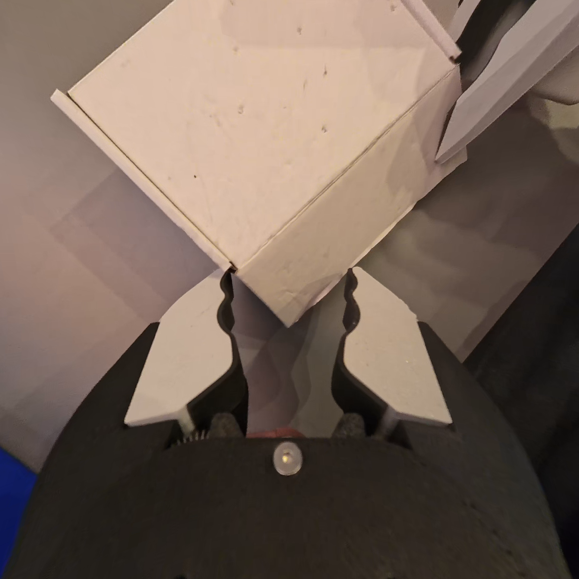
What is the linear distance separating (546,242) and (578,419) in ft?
0.389

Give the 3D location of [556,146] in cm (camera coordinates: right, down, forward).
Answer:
(19.6, -10.5, 17.9)

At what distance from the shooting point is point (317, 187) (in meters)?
0.115

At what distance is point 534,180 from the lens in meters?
0.178

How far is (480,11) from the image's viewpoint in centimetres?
12.5

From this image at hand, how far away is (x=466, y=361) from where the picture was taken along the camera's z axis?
17.5cm

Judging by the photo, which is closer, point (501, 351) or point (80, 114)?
point (80, 114)

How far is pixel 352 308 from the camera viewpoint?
0.323 ft

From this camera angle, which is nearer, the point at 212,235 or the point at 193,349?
the point at 193,349

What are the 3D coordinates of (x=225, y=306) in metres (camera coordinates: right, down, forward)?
(-0.026, 0.007, 0.098)

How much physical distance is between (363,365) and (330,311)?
9.6 centimetres

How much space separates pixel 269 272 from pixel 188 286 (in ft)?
0.231

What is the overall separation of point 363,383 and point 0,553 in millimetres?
187

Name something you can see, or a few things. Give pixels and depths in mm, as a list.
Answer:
- grey table (56, 282): 154 mm

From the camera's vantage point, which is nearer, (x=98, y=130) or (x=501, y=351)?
(x=98, y=130)

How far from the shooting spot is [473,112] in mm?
117

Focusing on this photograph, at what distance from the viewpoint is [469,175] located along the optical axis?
0.174 m

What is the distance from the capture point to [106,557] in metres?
0.038
